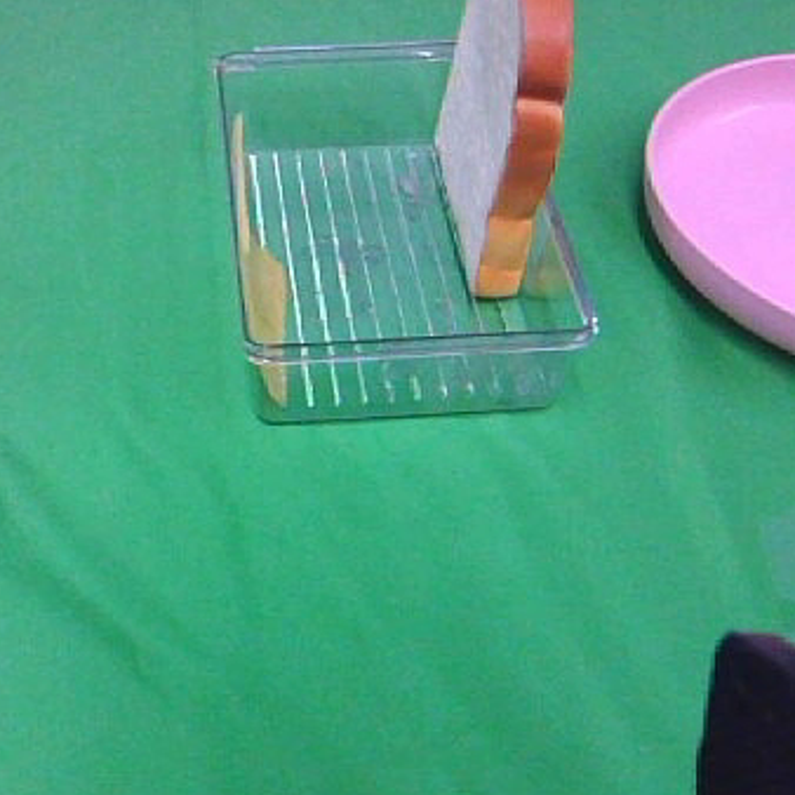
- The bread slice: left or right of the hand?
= right
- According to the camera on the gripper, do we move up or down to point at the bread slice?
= up
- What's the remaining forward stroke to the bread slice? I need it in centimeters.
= 34.8
